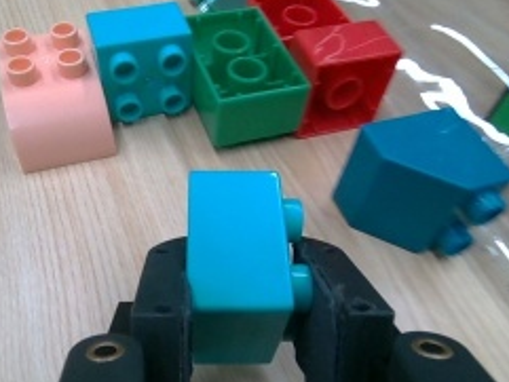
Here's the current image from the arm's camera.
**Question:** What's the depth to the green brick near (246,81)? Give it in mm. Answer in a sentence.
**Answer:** The estimated depth of the green brick near (246,81) from the camera is 148 mm.

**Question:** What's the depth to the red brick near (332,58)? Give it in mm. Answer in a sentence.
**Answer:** The estimated depth of the red brick near (332,58) from the camera is 143 mm.

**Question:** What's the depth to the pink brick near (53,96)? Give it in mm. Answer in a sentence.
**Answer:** The estimated depth of the pink brick near (53,96) from the camera is 148 mm.

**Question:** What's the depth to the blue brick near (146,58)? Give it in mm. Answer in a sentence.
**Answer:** The estimated depth of the blue brick near (146,58) from the camera is 149 mm.

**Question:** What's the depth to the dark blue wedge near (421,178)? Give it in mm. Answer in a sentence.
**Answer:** The estimated depth of the dark blue wedge near (421,178) from the camera is 121 mm.

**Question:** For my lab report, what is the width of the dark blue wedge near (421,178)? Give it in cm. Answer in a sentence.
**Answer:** Side to side, the width of the dark blue wedge near (421,178) is about 4.2 cm.

